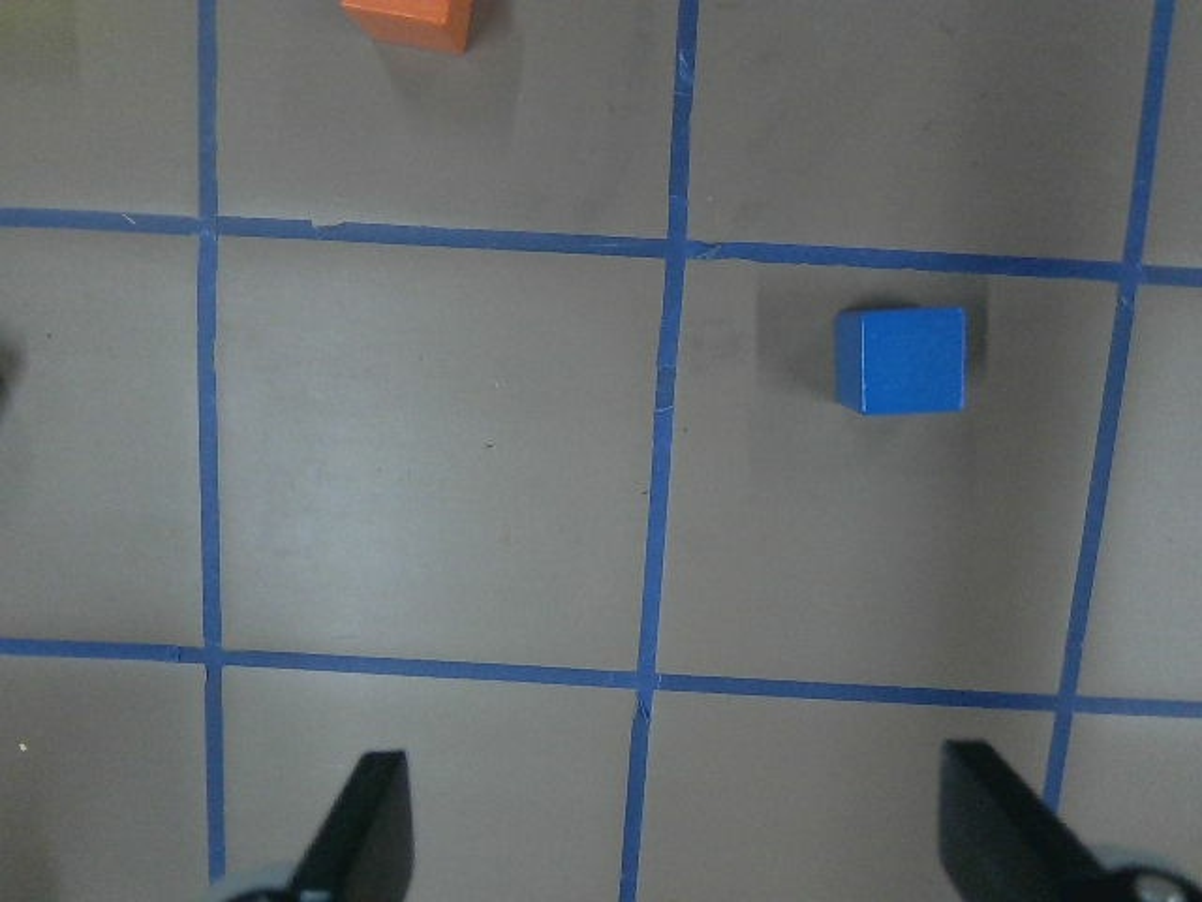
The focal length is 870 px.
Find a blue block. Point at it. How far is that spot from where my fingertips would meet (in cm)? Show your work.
Where the fingertips would meet: pixel (669, 768), depth ≈ 16.0 cm
Blue block: pixel (898, 357), depth ≈ 40.8 cm
Forward = object depth - fingertip depth = 40.8 - 16.0 = 24.8 cm
Right of the fingertips ≈ 12.6 cm
Down from the fingertips ≈ -10.3 cm
Distance = sqrt(forward^2 + right^2 + down^2) = sqrt(24.8^2 + 12.6^2 + (-10.3)^2) = 29.7 cm
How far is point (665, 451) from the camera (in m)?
0.469
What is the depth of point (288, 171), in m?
0.448
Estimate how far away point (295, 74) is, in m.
0.440
